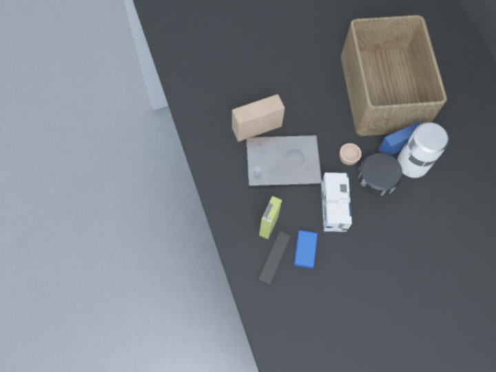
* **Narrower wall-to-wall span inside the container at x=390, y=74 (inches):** 5.8
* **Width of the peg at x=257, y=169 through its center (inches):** 0.5
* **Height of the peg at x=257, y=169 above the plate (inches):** 0.7
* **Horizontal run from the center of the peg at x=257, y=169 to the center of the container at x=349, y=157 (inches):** 7.9
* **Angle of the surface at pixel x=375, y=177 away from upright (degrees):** 90
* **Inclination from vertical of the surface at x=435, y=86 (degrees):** 0
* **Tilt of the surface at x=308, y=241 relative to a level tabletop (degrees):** 0
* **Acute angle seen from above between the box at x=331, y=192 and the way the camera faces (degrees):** 3
